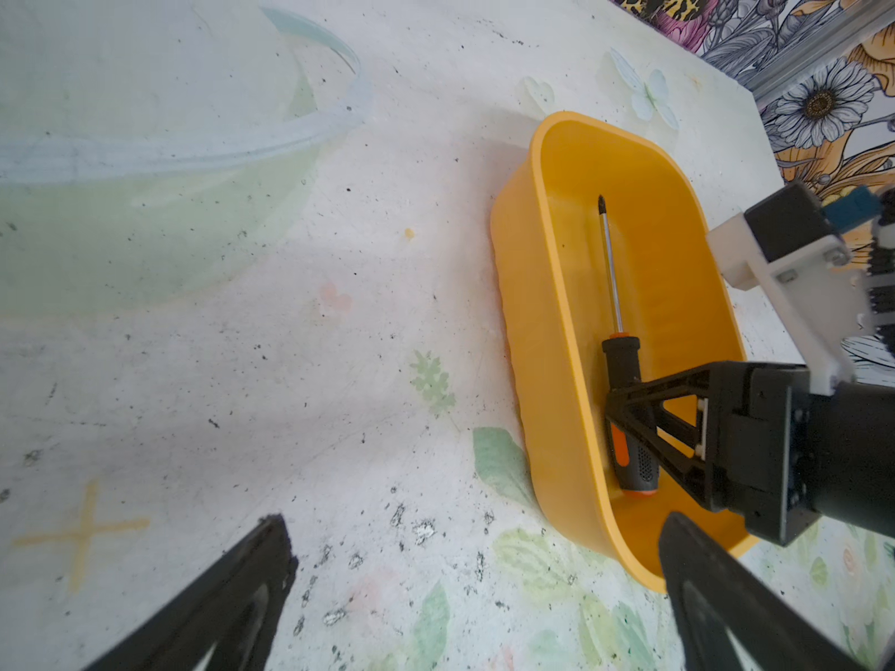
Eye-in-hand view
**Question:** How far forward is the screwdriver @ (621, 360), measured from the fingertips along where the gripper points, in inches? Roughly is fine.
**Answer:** ~6 in

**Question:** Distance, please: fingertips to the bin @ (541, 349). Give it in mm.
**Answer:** ~116 mm

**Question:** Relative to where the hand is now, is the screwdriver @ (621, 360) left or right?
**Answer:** right

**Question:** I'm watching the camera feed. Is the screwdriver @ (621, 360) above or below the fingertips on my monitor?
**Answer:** above

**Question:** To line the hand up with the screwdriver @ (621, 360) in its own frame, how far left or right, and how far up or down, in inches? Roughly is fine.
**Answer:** 4 in right; 2 in down

